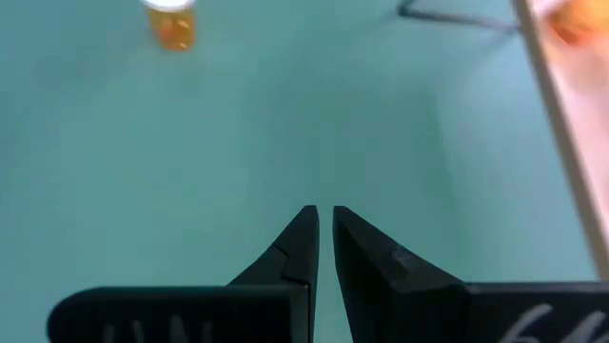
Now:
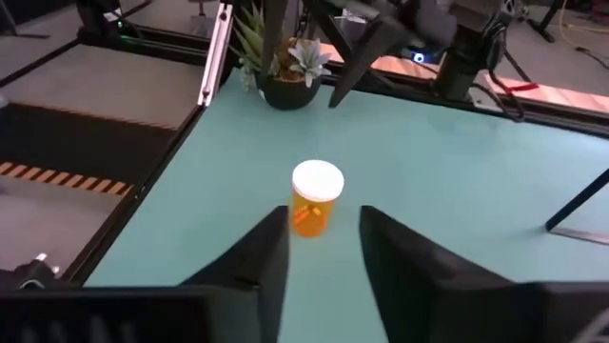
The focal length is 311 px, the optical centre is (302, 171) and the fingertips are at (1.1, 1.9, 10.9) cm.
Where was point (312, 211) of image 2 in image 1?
[177, 25]
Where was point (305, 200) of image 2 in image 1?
[166, 14]
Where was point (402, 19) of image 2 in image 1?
out of view
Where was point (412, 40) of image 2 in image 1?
out of view
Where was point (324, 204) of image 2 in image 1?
[186, 13]
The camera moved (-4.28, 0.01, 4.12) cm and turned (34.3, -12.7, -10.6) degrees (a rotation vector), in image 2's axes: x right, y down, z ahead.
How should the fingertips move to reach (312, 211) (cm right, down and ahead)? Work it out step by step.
Match in image 1: (177, 25)
Lens distortion: small
Without the rotation = (177, 25) rotated by (-34.3, 12.7, 10.6) degrees = (269, 212)
Shift in x = 269 - 312 = -43 px
Pixels from centre = 269 - 302 = -33 px
Depth = (focal length * move right - pixels from centre * move ahead) / shift = (311 * (-4.28) - (-33) * 4.12) / (-43) = (-1331.08 - (-135.96)) / (-43) = -1195.12 / (-43) = 27.8 cm
Right of the camera = (x - centre x) * depth / focal length = (312 - 302) * 27.8 / 311 = 0.9 cm
Down from the camera = (y - centre y) * depth / focal length = (211 - 171) * 27.8 / 311 = 3.6 cm
From the fingertips = (right, down, depth) - fingertips = (0.9, 3.6, 27.8) - (1.1, 1.9, 10.9) = (-0.2, 1.7, 16.9) cm
Is that point where the fingertips would close? no
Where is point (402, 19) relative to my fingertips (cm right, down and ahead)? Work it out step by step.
Match in image 1: out of view, so can't triangulate
Estimated depth ≈ 22.2 cm
Right of the camera ≈ 7.2 cm
Down from the camera ≈ -11.0 cm
From the fingertips = (right, down, depth) - fingertips = (7.2, -11.0, 22.2) - (1.1, 1.9, 10.9) = (6.1, -12.9, 11.3) cm
Is that point where the fingertips would close? no
